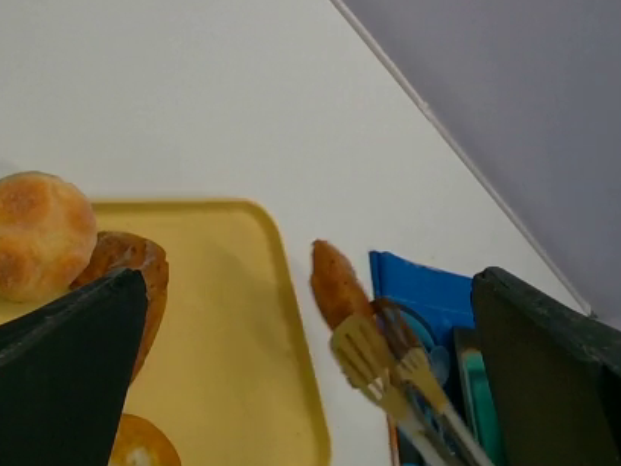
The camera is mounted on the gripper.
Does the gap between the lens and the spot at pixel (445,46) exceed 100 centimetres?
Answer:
no
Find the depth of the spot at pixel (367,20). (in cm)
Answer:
71.6
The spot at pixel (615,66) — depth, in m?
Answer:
0.679
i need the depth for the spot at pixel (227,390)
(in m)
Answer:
0.406
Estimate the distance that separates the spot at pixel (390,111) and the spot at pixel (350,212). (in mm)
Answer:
181
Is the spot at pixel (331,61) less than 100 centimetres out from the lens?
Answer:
yes
